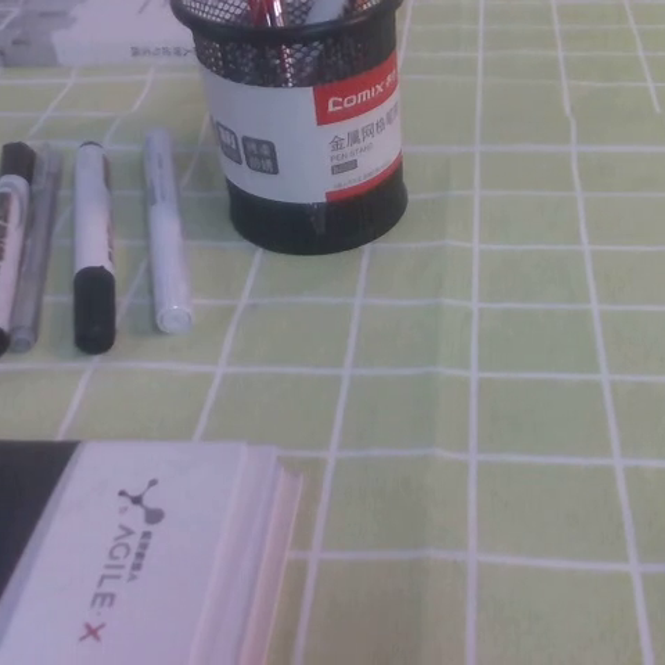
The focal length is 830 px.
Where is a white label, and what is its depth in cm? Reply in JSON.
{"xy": [317, 144], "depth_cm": 33.0}
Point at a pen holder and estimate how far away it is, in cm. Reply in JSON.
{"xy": [302, 97], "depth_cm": 31.6}
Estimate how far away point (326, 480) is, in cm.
27.4
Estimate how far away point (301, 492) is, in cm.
27.0
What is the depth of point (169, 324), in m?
0.327
